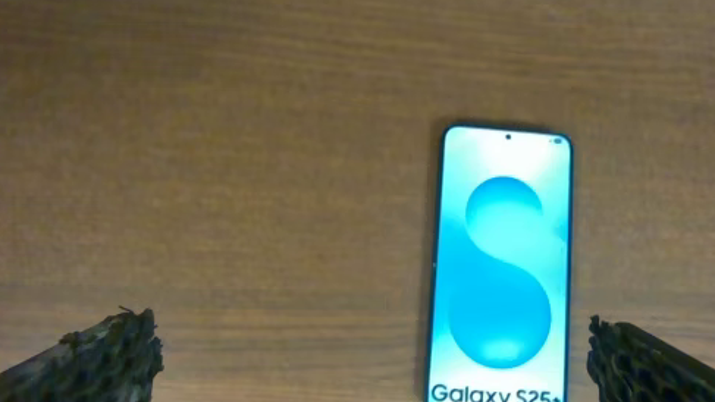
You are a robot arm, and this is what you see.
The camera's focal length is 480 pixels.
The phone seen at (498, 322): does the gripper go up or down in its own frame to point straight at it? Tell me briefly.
Move the gripper down.
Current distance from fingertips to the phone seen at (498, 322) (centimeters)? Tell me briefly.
It's 17.9 cm.
